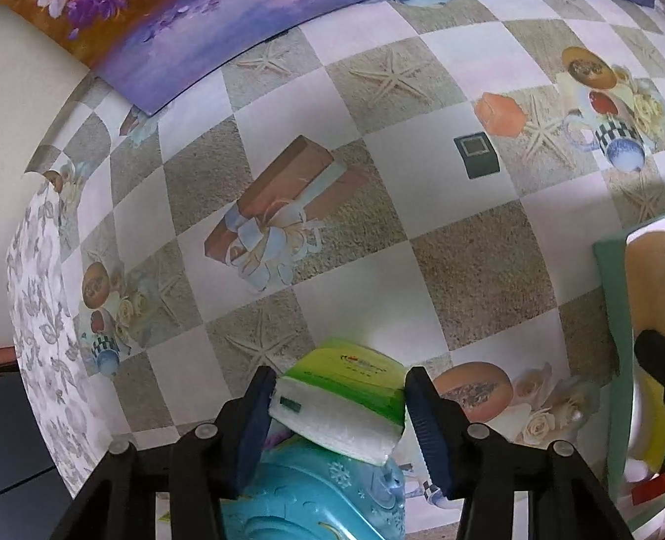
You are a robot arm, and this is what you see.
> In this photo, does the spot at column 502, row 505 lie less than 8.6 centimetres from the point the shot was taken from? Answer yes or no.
yes
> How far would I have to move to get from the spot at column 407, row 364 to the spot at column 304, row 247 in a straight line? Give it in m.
The real-world distance between the spot at column 407, row 364 and the spot at column 304, row 247 is approximately 0.083 metres.
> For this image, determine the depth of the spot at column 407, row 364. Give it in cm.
The estimated depth of the spot at column 407, row 364 from the camera is 14.9 centimetres.
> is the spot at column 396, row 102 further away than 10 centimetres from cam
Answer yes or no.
yes
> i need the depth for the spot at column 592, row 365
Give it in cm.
In camera coordinates, the spot at column 592, row 365 has a depth of 12.1 centimetres.
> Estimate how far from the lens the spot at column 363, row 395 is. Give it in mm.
The spot at column 363, row 395 lies at roughly 98 millimetres from the camera.
